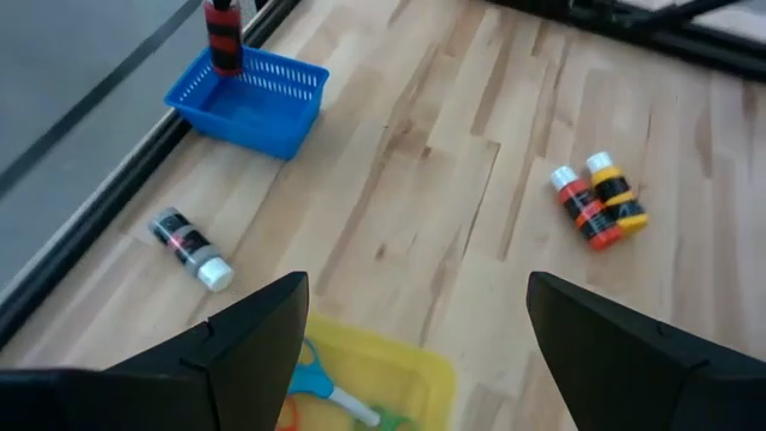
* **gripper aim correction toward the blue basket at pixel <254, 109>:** 17.9 cm left, 1.9 cm up
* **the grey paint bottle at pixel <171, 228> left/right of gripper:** left
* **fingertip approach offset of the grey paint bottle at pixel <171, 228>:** 25.4 cm
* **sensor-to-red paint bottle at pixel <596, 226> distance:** 41.3 cm
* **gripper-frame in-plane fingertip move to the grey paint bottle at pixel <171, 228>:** 22.1 cm left, 8.2 cm down
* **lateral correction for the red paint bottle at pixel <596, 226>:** 21.4 cm right
